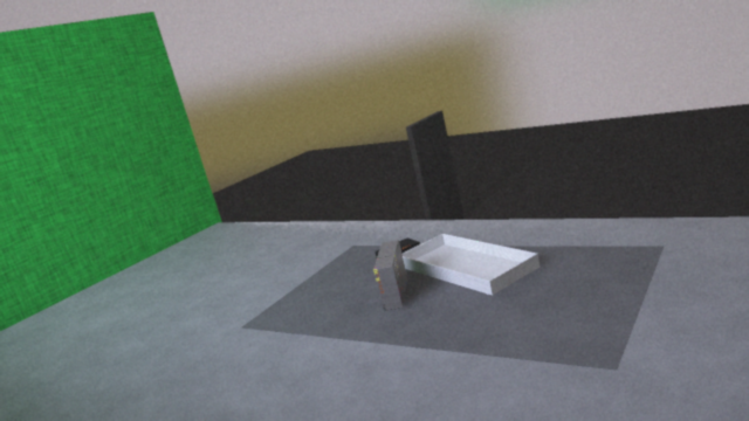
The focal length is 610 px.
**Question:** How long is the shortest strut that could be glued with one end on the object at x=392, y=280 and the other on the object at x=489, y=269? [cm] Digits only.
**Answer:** 2.3

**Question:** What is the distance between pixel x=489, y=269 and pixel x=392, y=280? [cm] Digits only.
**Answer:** 17.1

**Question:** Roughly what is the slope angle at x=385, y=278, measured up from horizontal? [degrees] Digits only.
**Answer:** 90

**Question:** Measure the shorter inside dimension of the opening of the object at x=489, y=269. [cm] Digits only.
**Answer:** 10.2

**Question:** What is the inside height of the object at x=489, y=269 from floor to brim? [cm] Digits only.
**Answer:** 2.1

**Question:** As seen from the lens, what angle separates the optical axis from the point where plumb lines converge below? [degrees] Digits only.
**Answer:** 74

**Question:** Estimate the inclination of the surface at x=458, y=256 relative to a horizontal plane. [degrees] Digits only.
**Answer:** 0

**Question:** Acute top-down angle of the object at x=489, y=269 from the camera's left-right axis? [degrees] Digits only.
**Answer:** 55

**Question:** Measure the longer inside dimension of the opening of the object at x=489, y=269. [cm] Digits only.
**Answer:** 22.0

